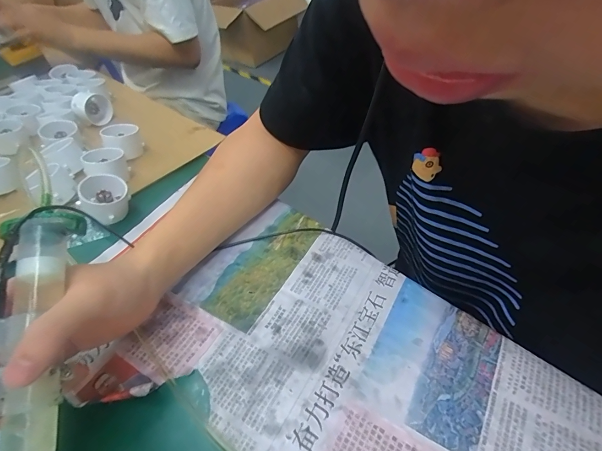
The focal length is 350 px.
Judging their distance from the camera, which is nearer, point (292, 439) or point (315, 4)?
point (292, 439)

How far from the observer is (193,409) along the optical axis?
256 millimetres

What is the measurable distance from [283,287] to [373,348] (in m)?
0.098

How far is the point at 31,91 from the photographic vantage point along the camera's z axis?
23.93 inches

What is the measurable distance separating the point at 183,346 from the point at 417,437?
0.191 metres

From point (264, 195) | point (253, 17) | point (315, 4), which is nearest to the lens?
point (315, 4)

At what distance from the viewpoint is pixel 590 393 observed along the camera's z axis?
24.5 centimetres

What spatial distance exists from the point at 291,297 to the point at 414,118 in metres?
0.186

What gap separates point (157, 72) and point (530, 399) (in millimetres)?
1130

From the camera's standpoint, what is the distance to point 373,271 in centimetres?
33.2

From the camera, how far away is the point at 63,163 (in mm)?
450

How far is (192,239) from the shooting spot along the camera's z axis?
31.9cm

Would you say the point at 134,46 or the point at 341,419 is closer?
the point at 341,419

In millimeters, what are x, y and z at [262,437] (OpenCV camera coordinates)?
(-27, 147, 239)

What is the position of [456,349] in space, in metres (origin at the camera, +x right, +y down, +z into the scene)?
(0.121, 0.097, 0.274)

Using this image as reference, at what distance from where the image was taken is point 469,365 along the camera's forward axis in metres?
0.265

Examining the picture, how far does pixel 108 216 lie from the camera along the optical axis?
39.3 centimetres

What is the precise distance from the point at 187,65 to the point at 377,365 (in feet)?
2.768

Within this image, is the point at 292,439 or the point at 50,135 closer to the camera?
the point at 292,439

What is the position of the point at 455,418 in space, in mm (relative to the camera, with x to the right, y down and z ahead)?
(106, 133, 241)

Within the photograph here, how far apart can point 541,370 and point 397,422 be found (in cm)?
11.4

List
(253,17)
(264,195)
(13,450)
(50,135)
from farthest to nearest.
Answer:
1. (253,17)
2. (50,135)
3. (264,195)
4. (13,450)

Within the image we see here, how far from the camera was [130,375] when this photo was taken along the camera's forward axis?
27.7 cm
